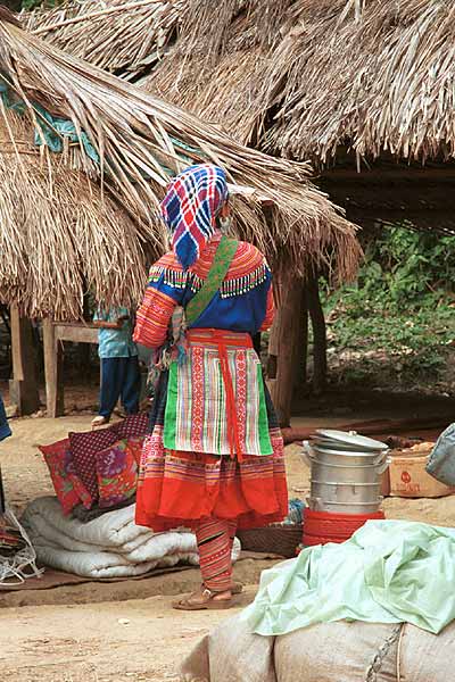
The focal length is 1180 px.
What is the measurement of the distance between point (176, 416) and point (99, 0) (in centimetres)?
718

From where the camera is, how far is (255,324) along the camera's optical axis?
484 centimetres

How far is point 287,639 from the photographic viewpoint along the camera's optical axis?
131 inches

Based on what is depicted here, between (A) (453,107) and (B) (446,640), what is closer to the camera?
(B) (446,640)

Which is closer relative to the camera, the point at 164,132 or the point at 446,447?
the point at 446,447

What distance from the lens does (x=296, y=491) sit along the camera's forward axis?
25.0 feet

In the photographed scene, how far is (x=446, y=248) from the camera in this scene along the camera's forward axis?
15164mm

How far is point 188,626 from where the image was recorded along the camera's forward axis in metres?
4.51

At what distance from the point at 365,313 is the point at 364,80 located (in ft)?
26.6

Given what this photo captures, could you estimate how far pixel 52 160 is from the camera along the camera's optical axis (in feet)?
18.1

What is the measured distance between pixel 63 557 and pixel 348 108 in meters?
3.53

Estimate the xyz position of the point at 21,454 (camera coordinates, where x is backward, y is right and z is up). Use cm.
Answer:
(-906, -159, -87)

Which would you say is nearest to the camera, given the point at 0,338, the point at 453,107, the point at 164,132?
the point at 164,132

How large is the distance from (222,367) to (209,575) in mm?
861

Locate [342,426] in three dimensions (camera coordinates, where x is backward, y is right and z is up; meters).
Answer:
(-9.41, 0.92, -0.69)

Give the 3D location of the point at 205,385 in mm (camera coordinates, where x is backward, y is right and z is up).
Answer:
(-4734, -89, -181)

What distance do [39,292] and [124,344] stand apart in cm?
471

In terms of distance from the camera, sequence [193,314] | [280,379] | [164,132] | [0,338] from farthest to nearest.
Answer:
1. [0,338]
2. [280,379]
3. [164,132]
4. [193,314]

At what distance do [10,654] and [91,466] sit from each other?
1.76m

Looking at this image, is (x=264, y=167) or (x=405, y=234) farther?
(x=405, y=234)

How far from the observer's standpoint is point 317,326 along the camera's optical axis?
12.1 m

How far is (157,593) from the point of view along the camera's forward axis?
5.41 m

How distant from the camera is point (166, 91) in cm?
912
